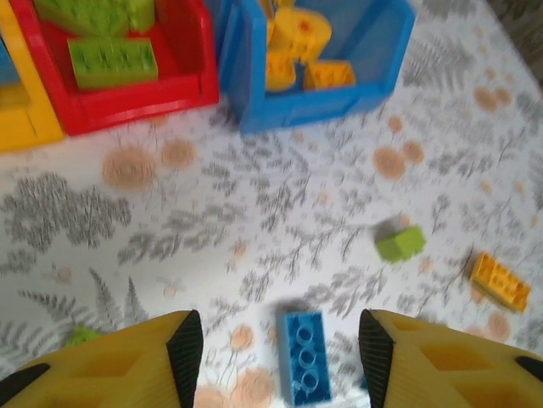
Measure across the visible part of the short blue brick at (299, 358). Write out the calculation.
Actual size ≈ 3.6 cm
Opposite edges: (279, 361), (326, 355)
Apparent size = √((326 - 279)² + (361 - 355)²) = 47 px
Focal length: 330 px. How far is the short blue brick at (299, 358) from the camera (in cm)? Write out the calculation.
Depth = focal length · actual size / apparent size = 330 · 3.6 / 47 = 25.3 cm
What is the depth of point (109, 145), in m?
0.271
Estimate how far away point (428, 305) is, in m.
0.317
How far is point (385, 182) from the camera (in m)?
0.350
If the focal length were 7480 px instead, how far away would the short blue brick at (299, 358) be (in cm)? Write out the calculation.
Depth = focal length · actual size / apparent size = 7480 · 3.6 / 47 = 572.9 cm
